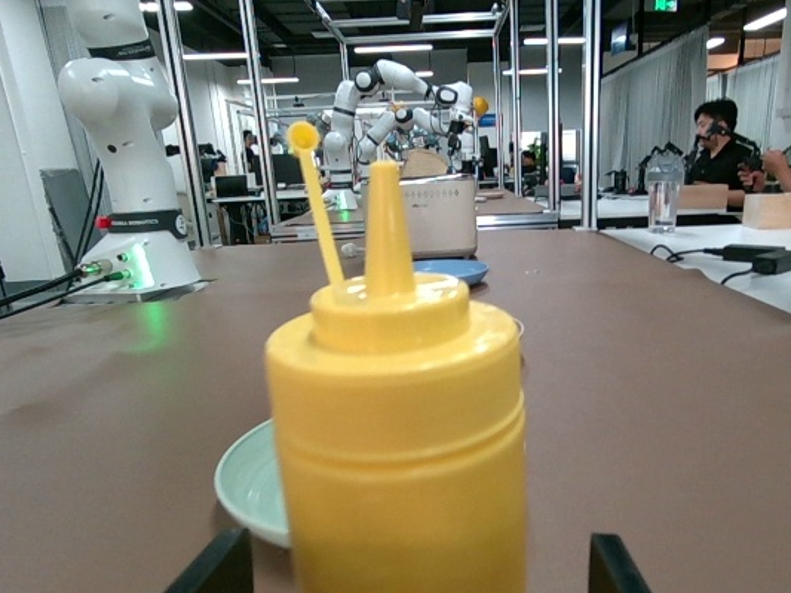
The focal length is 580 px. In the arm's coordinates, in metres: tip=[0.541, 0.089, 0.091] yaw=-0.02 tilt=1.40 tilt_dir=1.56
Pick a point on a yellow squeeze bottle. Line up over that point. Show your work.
Yellow squeeze bottle: at (395, 392)
Going straight down, the gripper lands at: (425, 544)
Offset right in the image ~ 0.001 m
Offset up in the image ~ -0.035 m (as if seen from straight overhead; perspective puts the point's pixel above the landing spot)
Image right, in the arm's axes = (cos(yaw), sin(yaw)) = (cos(-0.02), sin(-0.02)) = (1.000, -0.020)
Image up, in the arm's axes = (-sin(yaw), cos(yaw)) = (0.020, 1.000)
Move = offset right * image right + offset up * image up = 0.001 * (1.000, -0.020) + (-0.035) * (0.020, 1.000) = (0.000, -0.035) m
Goal = tip + move = (0.541, 0.089) + (0.000, -0.035) = (0.541, 0.054) m
Distance to move = sqrt(0.000**2 + (-0.035)**2) = 0.035 m
Lined up before moving (within 0.02 m)? 0.035 >= 0.02, so no
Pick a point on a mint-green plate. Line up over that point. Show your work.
Mint-green plate: at (247, 481)
Going straight down, the gripper lands at: (425, 544)
Offset right in the image ~ -0.130 m
Offset up in the image ~ 0.186 m
Image right, in the arm's axes = (cos(yaw), sin(yaw)) = (cos(-0.02), sin(-0.02)) = (1.000, -0.020)
Image up, in the arm's axes = (-sin(yaw), cos(yaw)) = (0.020, 1.000)
Move = offset right * image right + offset up * image up = -0.130 * (1.000, -0.020) + 0.186 * (0.020, 1.000) = (-0.126, 0.189) m
Goal = tip + move = (0.541, 0.089) + (-0.126, 0.189) = (0.415, 0.278) m
Distance to move = sqrt((-0.126)**2 + 0.189**2) = 0.227 m
Lined up before moving (within 0.02 m)? 0.227 >= 0.02, so no
